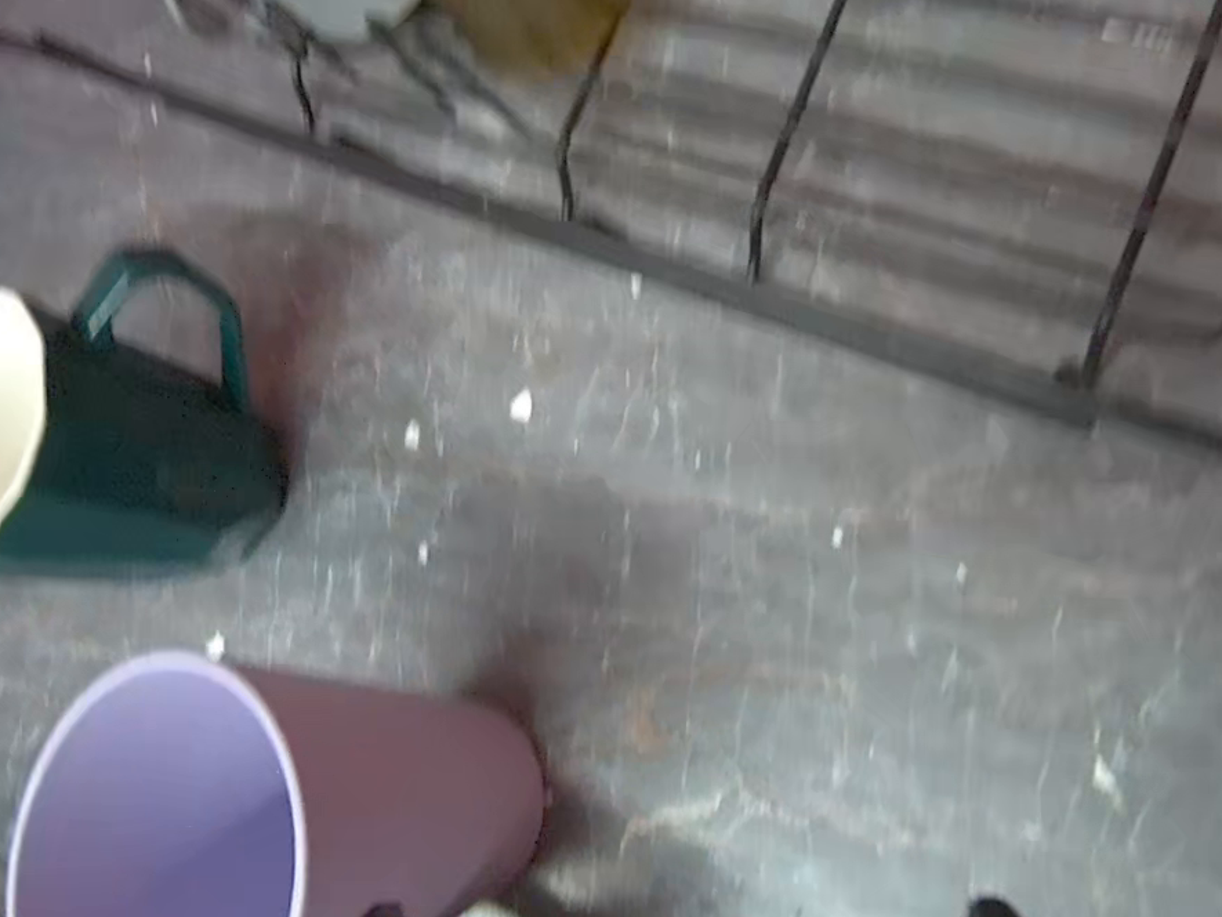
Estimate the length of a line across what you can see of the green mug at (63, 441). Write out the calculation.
Real size ≈ 8.3 cm
Edge pixels: (36, 306), (90, 576)
Apparent size = √((90 - 36)² + (576 - 306)²) = 275 px
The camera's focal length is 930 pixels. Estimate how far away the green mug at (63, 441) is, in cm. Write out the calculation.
Depth = focal length × real size / apparent size = 930 × 8.3 / 275 = 28.1 cm
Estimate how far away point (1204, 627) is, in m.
0.253
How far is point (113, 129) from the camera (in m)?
0.467
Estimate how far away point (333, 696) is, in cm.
23.6
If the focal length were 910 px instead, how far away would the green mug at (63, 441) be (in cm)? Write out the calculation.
Depth = focal length × real size / apparent size = 910 × 8.3 / 275 = 27.5 cm
